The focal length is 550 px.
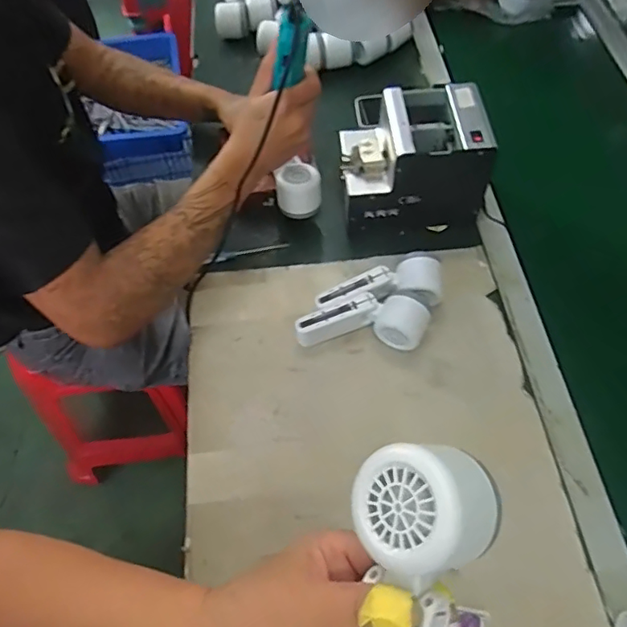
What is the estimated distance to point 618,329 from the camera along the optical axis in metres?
1.066

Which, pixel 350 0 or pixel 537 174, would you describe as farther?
pixel 537 174

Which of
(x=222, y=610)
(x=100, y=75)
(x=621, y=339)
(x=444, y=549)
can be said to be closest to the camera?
(x=444, y=549)

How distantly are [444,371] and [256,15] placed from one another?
0.722 meters

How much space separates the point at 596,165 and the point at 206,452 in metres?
0.896

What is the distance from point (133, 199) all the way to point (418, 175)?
578mm

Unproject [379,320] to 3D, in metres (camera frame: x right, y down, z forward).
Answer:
(0.080, 0.008, 0.672)

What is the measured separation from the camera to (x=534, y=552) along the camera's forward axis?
573 mm

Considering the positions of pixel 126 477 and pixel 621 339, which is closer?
pixel 621 339

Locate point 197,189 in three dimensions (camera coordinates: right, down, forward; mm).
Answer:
(-134, -144, 639)

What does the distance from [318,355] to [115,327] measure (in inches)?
9.37

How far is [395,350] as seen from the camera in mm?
686

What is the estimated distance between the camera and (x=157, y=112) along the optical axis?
0.860 meters

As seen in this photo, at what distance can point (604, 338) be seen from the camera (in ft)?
3.536

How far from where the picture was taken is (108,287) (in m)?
0.589

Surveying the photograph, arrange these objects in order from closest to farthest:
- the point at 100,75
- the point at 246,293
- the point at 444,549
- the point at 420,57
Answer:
the point at 444,549 → the point at 246,293 → the point at 100,75 → the point at 420,57

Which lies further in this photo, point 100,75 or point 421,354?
point 100,75

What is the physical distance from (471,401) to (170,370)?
0.472m

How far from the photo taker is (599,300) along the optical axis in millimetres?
1080

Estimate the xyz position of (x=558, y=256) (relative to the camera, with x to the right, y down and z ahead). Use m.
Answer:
(0.489, -0.115, 1.105)

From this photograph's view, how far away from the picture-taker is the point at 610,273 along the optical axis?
42.21 inches

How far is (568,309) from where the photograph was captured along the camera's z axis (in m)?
1.105

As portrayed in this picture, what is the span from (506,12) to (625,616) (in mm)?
1000
